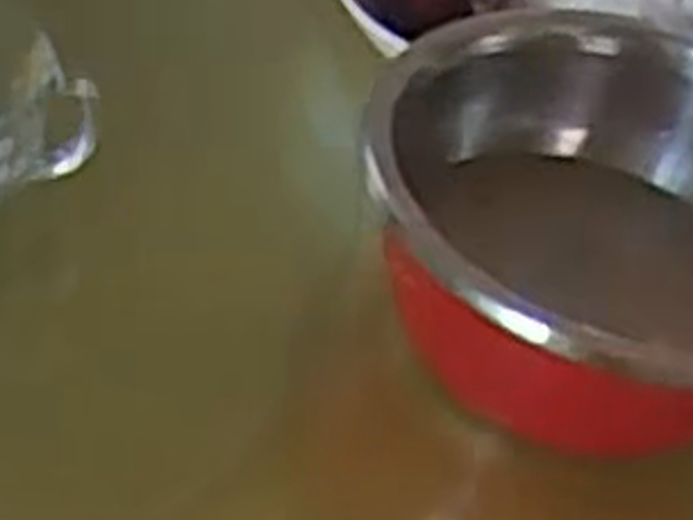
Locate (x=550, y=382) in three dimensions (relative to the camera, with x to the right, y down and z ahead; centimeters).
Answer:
(9.2, 5.7, 72.3)

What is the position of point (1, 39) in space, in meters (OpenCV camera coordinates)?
(-0.172, -0.111, 0.747)

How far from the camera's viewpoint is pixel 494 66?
2.662ft

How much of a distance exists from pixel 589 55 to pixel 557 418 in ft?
0.659

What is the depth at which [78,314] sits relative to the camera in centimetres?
78.4

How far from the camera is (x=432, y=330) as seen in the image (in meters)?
0.762

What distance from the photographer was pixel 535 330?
2.140ft

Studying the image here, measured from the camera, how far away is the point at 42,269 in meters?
0.802

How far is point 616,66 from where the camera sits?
2.706 ft

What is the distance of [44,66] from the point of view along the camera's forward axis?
2.355ft

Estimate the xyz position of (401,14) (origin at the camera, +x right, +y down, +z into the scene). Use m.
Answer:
(0.028, -0.137, 0.883)

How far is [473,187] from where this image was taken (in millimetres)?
812

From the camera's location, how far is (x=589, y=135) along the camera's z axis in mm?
837
